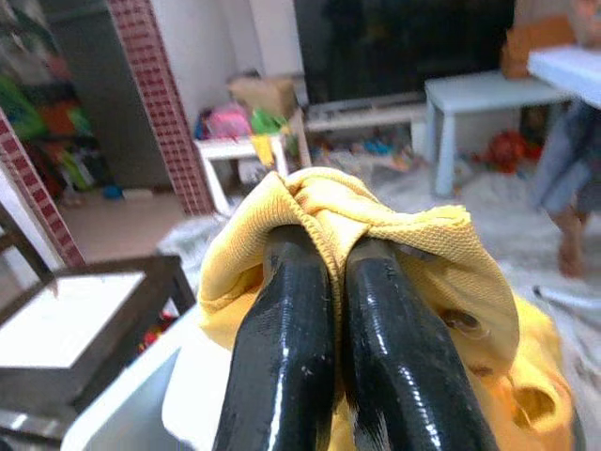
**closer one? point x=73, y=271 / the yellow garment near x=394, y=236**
The yellow garment near x=394, y=236.

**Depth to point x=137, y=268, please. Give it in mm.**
944 mm.

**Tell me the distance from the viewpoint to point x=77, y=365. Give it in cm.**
70.3 cm.

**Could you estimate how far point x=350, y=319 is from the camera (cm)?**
6.5 cm.

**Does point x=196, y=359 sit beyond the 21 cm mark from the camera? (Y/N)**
Y.

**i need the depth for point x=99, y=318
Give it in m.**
0.812 m.

